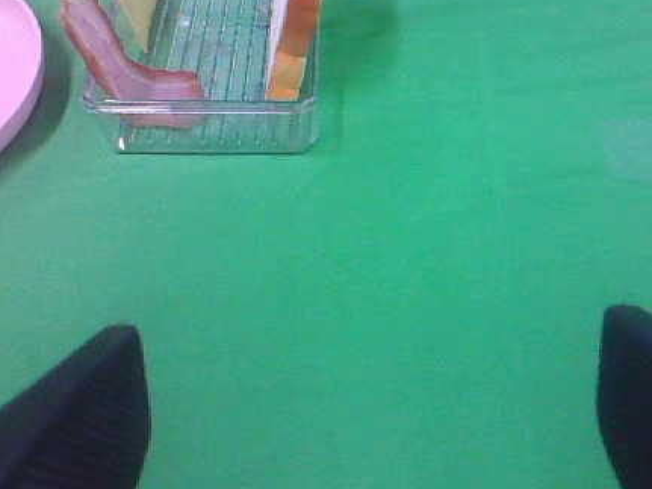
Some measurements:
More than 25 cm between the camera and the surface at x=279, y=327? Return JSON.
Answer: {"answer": true}
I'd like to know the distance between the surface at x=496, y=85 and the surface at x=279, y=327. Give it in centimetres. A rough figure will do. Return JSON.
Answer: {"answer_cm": 22}
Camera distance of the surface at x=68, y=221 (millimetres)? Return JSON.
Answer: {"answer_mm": 435}
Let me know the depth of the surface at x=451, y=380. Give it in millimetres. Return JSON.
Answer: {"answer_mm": 376}
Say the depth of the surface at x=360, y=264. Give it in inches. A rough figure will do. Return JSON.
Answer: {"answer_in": 16}
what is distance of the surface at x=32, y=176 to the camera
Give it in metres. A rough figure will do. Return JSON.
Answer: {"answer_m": 0.45}
